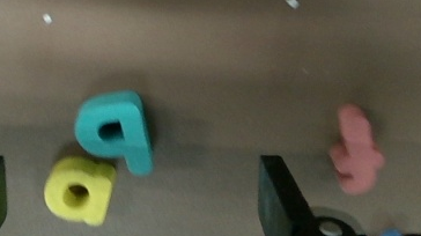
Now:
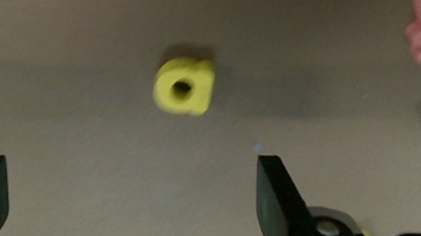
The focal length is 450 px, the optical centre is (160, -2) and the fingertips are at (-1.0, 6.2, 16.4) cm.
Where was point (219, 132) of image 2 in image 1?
out of view
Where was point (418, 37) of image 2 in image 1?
[343, 164]
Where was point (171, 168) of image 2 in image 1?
out of view
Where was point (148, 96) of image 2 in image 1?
[39, 197]
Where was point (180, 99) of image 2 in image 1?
[74, 206]
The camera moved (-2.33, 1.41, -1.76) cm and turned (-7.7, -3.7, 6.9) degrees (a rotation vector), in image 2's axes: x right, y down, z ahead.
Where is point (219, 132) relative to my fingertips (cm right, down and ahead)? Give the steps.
Same point in image 1: out of view, so can't triangulate
Estimated depth ≈ 21.9 cm
Right of the camera = (x − centre x) × depth / focal length = (219 − 160) × 21.9 / 450 = 2.9 cm
Down from the camera = (y − centre y) × depth / focal length = (132 − (-2)) × 21.9 / 450 = 6.5 cm
Offset = (right, down, depth) − fingertips = (2.9, 6.5, 21.9) − (-1.0, 6.2, 16.4) = (3.9, 0.3, 5.5) cm
Between the fingers? no
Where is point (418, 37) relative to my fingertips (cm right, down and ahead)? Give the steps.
Same point in image 1: (343, 164)
Lens distortion: small
With the camera's turn undone = (343, 164) rotated by (7.7, 3.7, -6.9) degrees = (385, 78)
Parallax in y = 78 − 37 = 41 px
Pixels from centre = 78 − (-2) = 80 px
Depth = (focal length × move down − pixels from centre × move ahead) / parallax = (450 × 1.41 − 80 × (-1.76)) / 41 = (634.5 − (-140.8)) / 41 = 775.3 / 41 = 18.9 cm
Right of the camera = (x − centre x) × depth / focal length = (418 − 160) × 18.9 / 450 = 10.8 cm
Down from the camera = (y − centre y) × depth / focal length = (37 − (-2)) × 18.9 / 450 = 1.6 cm
Offset = (right, down, depth) − fingertips = (10.8, 1.6, 18.9) − (-1.0, 6.2, 16.4) = (11.8, -4.6, 2.5) cm
Between the fingers? no
